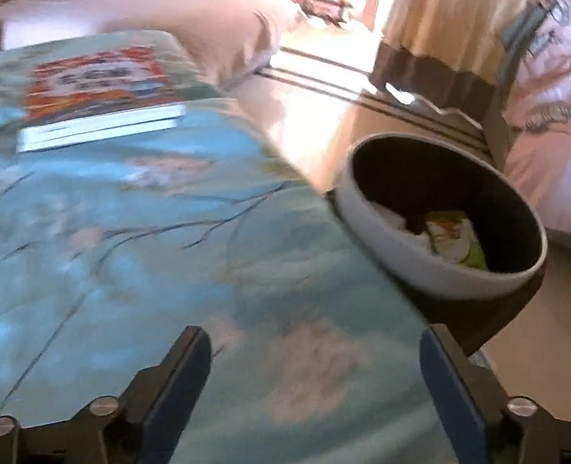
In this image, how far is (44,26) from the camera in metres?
1.036

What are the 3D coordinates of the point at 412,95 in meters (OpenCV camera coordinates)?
(0.642, -0.702, 1.820)

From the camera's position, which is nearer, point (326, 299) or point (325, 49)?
point (326, 299)

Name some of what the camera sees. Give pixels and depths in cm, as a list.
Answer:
- book (102, 96): 33.4 cm
- flowered table cover (92, 271): 23.0 cm

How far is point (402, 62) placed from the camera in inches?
67.91

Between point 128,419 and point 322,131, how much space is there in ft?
4.665

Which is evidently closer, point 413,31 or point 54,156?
point 54,156

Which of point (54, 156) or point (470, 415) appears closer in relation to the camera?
point (470, 415)

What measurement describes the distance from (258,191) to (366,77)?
1913mm

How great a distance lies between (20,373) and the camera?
169 millimetres

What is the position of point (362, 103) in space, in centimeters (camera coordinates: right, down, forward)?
(35.1, -60.2, 170.8)

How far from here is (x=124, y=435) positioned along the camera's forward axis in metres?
0.069

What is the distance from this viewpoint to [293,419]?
0.182 meters

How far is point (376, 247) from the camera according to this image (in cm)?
26.9

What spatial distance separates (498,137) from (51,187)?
165.6 cm

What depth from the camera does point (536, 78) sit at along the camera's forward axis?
1.143 metres

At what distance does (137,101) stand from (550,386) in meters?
1.028

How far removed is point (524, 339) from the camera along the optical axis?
83.9 cm
